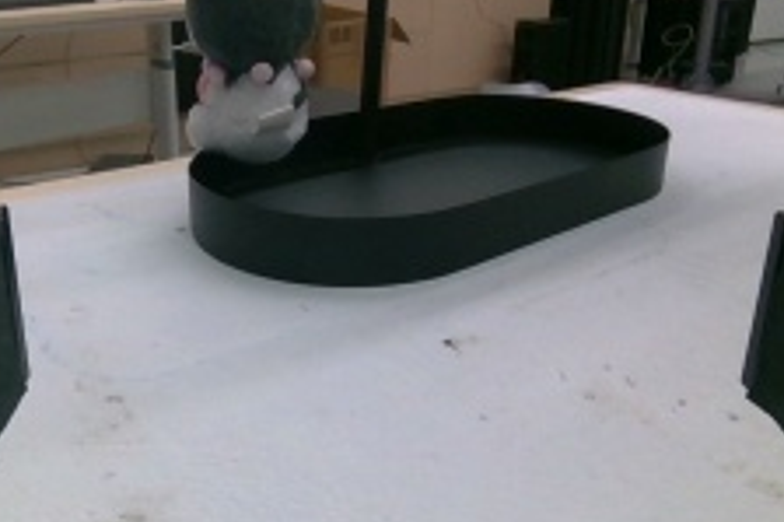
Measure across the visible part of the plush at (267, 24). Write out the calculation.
Physical span ≈ 5.8 cm
Endpoints: (186, 15), (312, 29)
Span in pixels = √((312 − 186)² + (29 − 15)²) = 127 px
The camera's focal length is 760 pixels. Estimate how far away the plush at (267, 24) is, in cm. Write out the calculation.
Depth = focal length × physical span / span in pixels = 760 × 5.8 / 127 = 34.7 cm
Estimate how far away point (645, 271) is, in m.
0.32
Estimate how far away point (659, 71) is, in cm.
363.4
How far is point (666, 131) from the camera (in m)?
0.43
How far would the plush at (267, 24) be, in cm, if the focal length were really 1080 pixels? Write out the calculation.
Depth = focal length × physical span / span in pixels = 1080 × 5.8 / 127 = 49.3 cm
